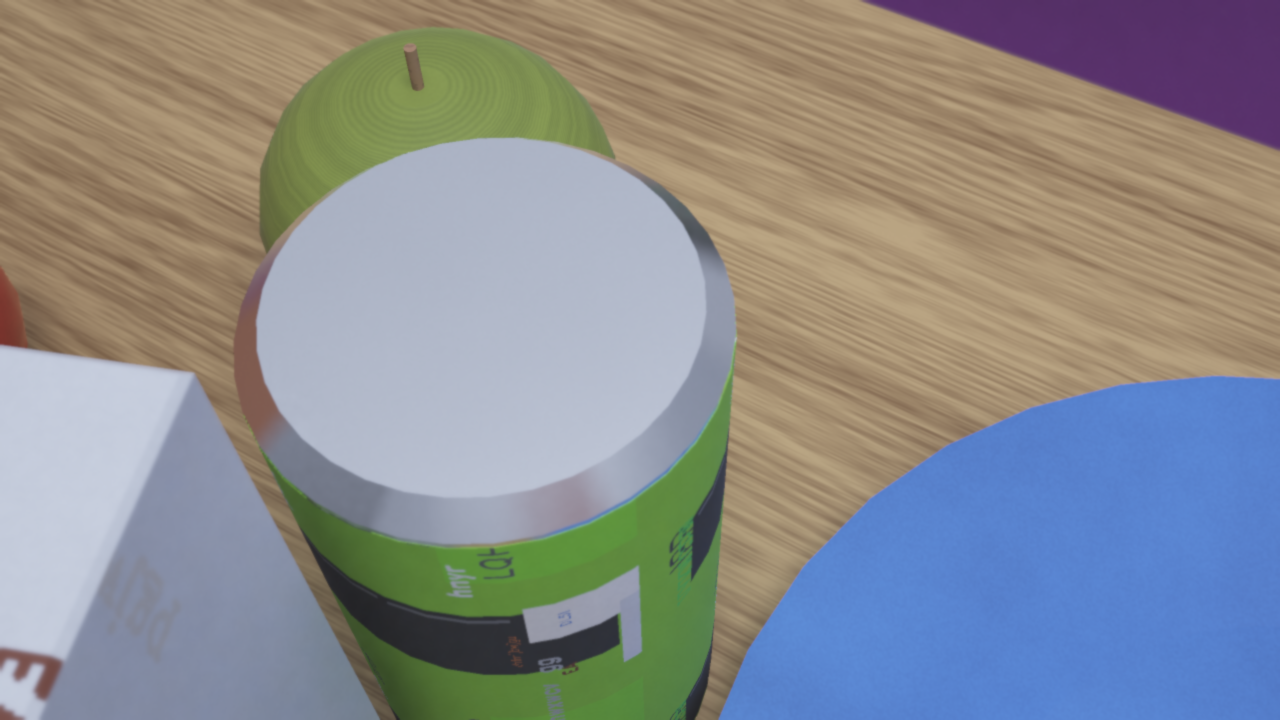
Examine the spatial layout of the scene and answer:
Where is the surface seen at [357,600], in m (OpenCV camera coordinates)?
(-0.039, 0.034, 0.180)

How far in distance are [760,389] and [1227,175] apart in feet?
0.47

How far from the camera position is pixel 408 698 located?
209 millimetres

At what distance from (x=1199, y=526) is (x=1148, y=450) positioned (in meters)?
0.02

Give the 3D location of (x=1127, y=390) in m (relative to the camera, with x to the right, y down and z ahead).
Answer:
(0.106, 0.007, 0.280)

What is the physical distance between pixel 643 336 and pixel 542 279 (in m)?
0.02

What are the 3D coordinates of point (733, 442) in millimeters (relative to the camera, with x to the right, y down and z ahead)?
(21, 19, 296)

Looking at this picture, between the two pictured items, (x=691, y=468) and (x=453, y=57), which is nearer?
(x=691, y=468)

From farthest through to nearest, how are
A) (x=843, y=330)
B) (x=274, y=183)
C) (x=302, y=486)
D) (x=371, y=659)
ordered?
(x=843, y=330)
(x=274, y=183)
(x=371, y=659)
(x=302, y=486)

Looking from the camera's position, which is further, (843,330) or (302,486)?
(843,330)

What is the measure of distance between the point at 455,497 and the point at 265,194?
0.460 feet

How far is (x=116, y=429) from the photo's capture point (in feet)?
0.36

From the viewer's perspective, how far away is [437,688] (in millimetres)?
196

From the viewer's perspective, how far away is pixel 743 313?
31.7cm

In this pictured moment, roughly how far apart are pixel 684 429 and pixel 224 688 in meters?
0.06

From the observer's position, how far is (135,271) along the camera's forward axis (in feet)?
1.07

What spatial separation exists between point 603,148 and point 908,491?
0.10 m

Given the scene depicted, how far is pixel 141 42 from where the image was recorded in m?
0.38

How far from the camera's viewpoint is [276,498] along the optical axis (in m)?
0.29

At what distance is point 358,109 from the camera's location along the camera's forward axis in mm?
257

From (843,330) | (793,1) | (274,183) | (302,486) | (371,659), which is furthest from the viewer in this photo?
(793,1)

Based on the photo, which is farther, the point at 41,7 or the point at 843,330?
the point at 41,7

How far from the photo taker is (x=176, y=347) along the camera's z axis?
0.31 metres
